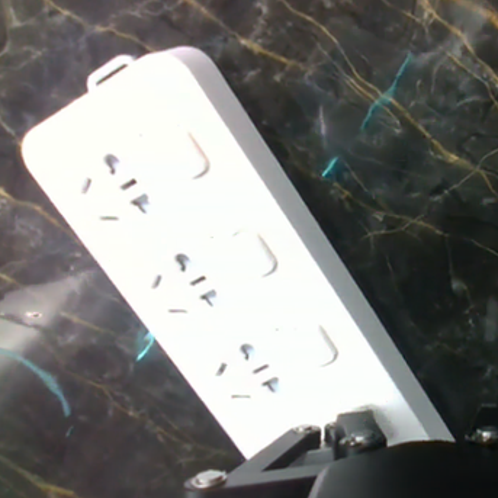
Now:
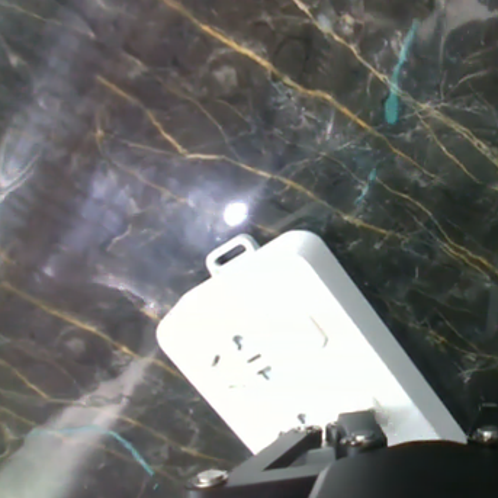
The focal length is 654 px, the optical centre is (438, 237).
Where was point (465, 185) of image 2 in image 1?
[374, 8]
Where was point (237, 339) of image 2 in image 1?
[111, 160]
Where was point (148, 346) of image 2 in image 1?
[28, 187]
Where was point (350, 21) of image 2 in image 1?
out of view
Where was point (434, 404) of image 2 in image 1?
[333, 261]
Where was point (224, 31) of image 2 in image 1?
out of view
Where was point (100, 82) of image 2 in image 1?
out of view
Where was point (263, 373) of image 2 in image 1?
[138, 202]
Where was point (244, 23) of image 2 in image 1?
out of view
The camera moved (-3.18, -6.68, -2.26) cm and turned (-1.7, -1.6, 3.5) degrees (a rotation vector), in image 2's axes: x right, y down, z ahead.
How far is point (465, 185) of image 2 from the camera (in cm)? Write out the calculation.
Match in image 1: (374, 8)
Lens distortion: small
With the camera's turn undone = (374, 8) rotated by (1.7, 1.6, -3.5) degrees = (377, -10)
Shift in y = -10 - 185 = -195 px
Pixels from centre = -10 - 237 = -247 px
Depth = (focal length * move down - pixels from centre * move ahead) / shift = (654 * (-6.68) - (-247) * (-2.26)) / (-195) = (-4368.72 - 558.22) / (-195) = -4926.94 / (-195) = 25.3 cm
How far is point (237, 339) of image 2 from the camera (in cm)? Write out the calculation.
Match in image 1: (111, 160)
Lens distortion: small
With the camera's turn undone = (111, 160) rotated by (1.7, 1.6, -3.5) degrees = (128, 161)
Shift in y = 161 - 339 = -178 px
Pixels from centre = 161 - 237 = -76 px
Depth = (focal length * move down - pixels from centre * move ahead) / shift = (654 * (-6.68) - (-76) * (-2.26)) / (-178) = (-4368.72 - 171.76) / (-178) = -4540.48 / (-178) = 25.5 cm
